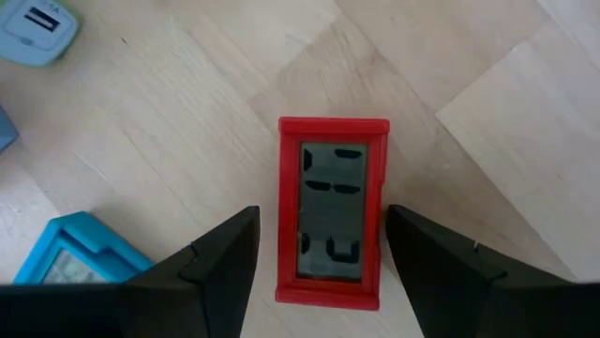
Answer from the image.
distance from the spot at pixel (x=307, y=275) to the spot at pixel (x=465, y=168) (centimeters): 6.5
distance from the spot at pixel (x=74, y=231) to the spot at pixel (x=217, y=138) (centimeters): 6.4
distance from the spot at pixel (x=286, y=196) to the spot at pixel (x=412, y=270) (centimeters): 4.4
